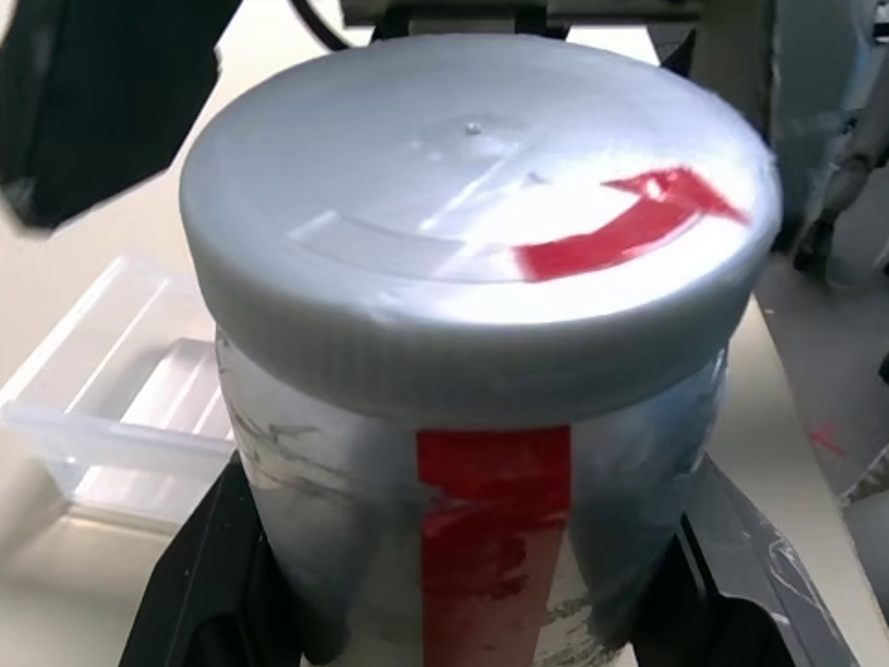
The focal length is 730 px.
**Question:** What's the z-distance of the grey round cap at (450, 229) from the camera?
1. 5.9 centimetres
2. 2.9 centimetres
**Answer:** 1. 5.9 centimetres

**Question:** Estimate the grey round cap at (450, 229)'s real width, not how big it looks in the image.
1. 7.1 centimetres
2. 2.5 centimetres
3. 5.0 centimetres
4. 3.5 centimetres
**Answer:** 3. 5.0 centimetres

